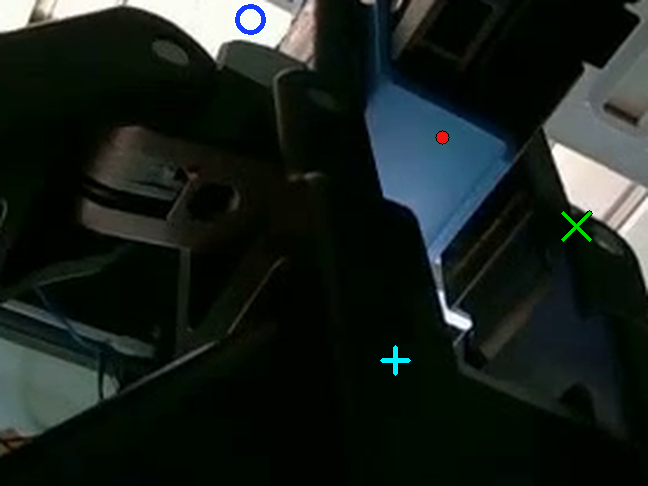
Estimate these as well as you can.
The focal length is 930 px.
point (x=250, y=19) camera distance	10.9 inches.
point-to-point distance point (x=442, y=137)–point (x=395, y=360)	2.0 inches.
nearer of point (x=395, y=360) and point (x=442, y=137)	Point (x=395, y=360).
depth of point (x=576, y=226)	4.7 inches.
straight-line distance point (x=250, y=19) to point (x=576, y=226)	7.0 inches.
